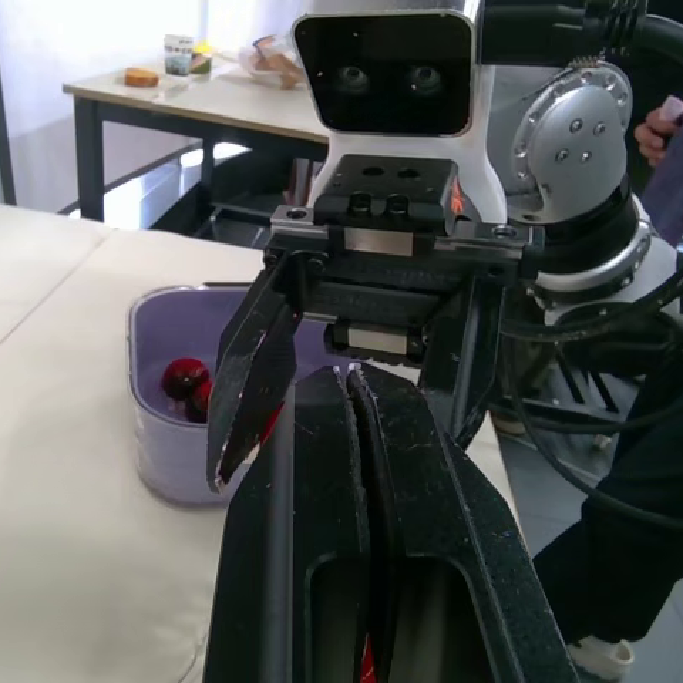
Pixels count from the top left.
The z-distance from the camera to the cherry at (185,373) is 0.369 m.
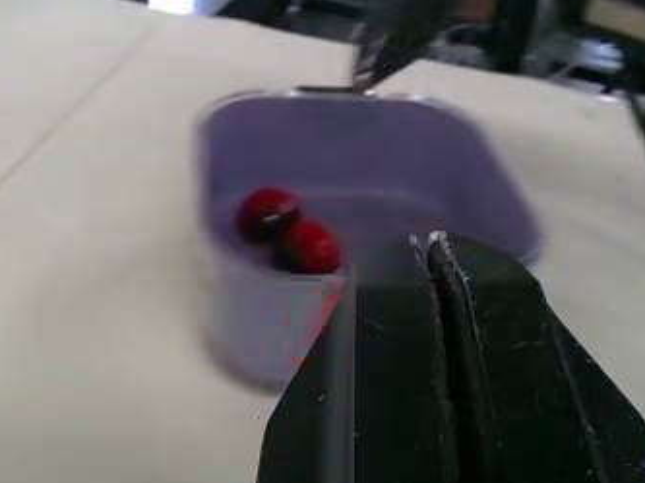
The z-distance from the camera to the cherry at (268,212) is 0.371 m.
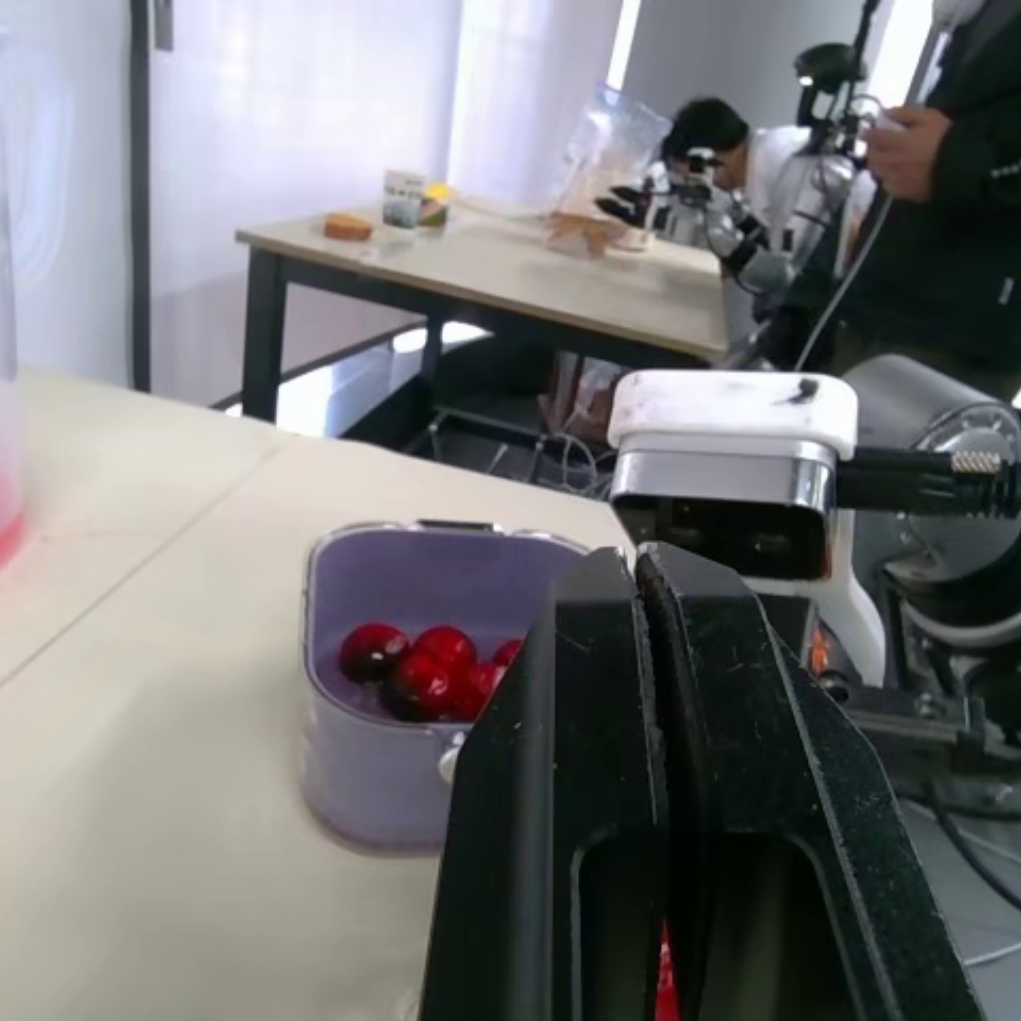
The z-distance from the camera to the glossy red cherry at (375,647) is 0.379 m.
